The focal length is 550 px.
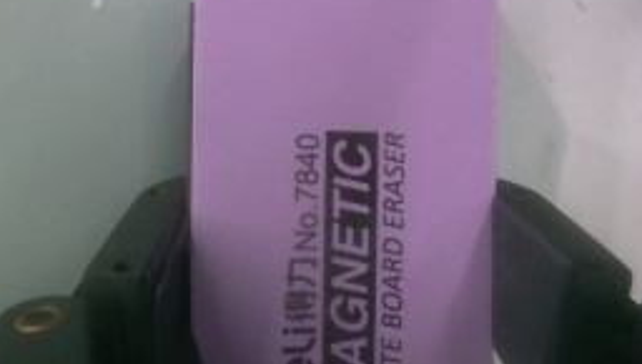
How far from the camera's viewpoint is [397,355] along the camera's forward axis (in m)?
0.077

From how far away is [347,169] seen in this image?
0.078 meters

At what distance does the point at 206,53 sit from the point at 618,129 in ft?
0.745

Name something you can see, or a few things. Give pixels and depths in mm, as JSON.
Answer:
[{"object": "purple eraser", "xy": [339, 194], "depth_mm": 77}]

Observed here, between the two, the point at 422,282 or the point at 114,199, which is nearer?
the point at 422,282

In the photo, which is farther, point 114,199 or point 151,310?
point 114,199

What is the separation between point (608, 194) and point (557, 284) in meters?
0.190

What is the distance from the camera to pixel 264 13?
7.8 centimetres

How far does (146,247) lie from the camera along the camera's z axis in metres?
0.070

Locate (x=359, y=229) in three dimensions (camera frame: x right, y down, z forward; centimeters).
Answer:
(0.5, 0.7, 7.7)

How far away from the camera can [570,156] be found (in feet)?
0.818

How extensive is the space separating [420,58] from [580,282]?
37 millimetres

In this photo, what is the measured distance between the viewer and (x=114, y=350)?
0.065 meters

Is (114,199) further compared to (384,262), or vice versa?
(114,199)

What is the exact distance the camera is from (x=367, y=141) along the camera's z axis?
79 millimetres

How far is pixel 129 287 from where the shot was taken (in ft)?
0.207

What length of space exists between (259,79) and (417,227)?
0.101 feet

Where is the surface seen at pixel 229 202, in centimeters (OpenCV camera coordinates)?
(-1.3, 0.3, 7.6)
